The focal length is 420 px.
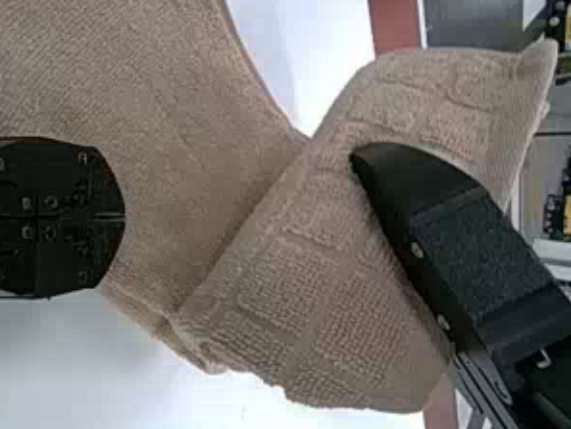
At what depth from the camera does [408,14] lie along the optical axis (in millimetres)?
2588

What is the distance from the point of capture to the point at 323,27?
0.377 metres

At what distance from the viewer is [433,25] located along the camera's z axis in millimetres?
2962

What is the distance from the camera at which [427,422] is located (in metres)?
3.603

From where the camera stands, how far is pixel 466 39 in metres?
3.648

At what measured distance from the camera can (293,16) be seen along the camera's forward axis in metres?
0.346
